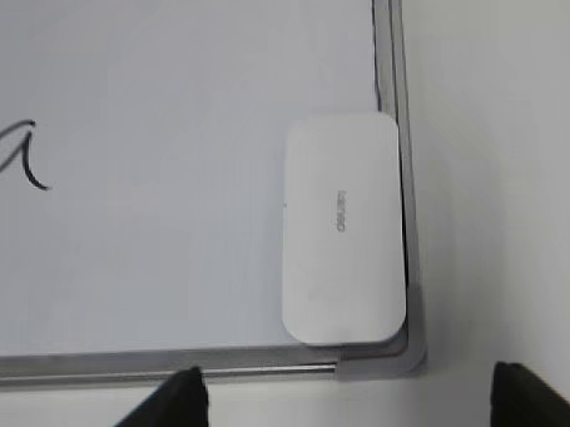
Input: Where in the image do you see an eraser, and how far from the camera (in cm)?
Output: (342, 226), 32 centimeters
